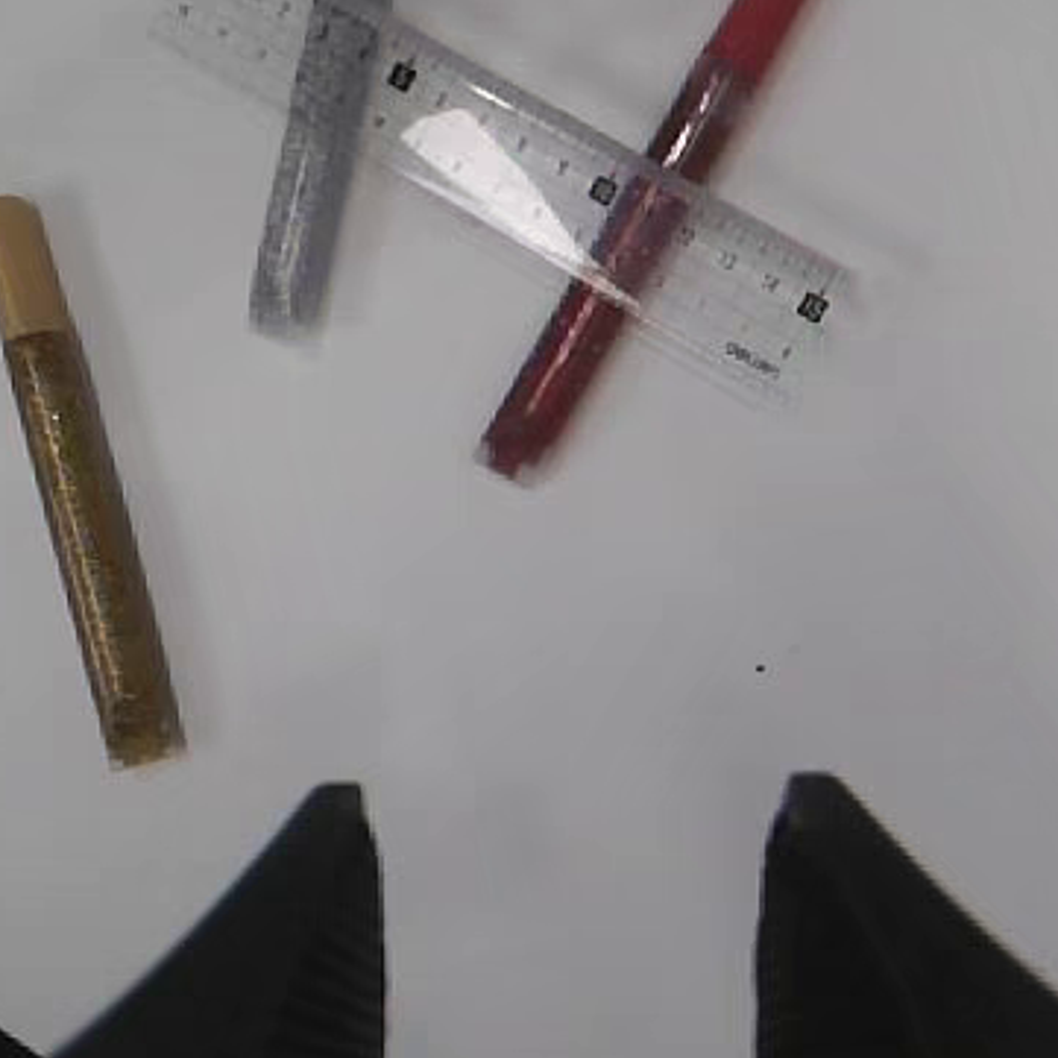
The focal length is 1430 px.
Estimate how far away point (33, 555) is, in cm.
33.3
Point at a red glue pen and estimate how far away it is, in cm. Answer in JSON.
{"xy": [578, 338], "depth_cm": 30.3}
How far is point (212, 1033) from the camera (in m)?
0.08
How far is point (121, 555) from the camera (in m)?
0.32
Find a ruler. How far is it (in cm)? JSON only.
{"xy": [740, 297], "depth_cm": 29.5}
